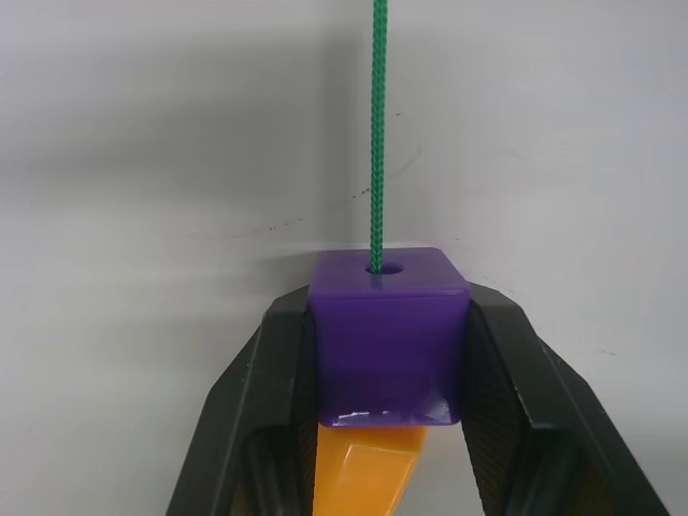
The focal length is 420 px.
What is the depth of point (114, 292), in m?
0.105
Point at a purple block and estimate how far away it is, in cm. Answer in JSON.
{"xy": [388, 328], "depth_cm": 7.6}
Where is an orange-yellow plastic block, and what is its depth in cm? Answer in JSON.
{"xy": [363, 464], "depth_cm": 9.2}
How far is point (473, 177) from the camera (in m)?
0.093
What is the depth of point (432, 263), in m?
0.087
